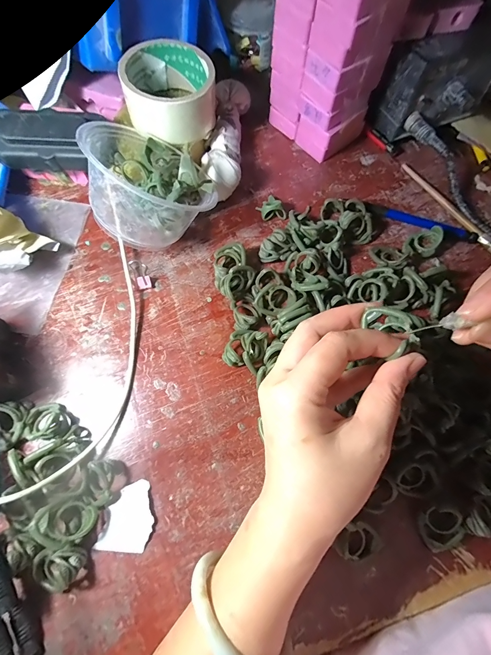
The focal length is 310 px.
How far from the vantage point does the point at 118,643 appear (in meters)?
0.213

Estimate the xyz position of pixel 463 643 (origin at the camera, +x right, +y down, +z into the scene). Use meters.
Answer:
(0.118, 0.170, 0.168)

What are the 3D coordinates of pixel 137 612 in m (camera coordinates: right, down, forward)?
(-0.076, 0.201, 0.220)

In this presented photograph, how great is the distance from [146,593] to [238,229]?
1.054 feet

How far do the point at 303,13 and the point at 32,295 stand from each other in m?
0.355

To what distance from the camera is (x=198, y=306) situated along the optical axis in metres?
0.300

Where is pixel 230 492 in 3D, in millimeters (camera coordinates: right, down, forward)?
(-12, 130, 246)

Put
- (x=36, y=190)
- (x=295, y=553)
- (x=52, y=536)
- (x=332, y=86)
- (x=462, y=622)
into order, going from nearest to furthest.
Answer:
(x=295, y=553), (x=462, y=622), (x=52, y=536), (x=332, y=86), (x=36, y=190)

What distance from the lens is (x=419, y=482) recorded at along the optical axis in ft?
0.795

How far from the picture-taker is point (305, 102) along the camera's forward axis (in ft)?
1.070

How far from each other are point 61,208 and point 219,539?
13.88 inches

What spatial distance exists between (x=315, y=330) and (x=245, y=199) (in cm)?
21.0

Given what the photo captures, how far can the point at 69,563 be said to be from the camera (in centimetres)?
21.5

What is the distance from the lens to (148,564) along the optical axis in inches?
8.99

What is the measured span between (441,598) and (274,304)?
10.12 inches

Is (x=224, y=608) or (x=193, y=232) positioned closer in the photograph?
(x=224, y=608)

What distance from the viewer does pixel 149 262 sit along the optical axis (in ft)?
1.032

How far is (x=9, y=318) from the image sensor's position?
293 mm

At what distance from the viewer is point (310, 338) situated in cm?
19.5

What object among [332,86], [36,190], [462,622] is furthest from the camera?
[36,190]

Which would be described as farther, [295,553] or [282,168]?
[282,168]

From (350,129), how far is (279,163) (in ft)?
0.293

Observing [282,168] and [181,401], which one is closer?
[181,401]
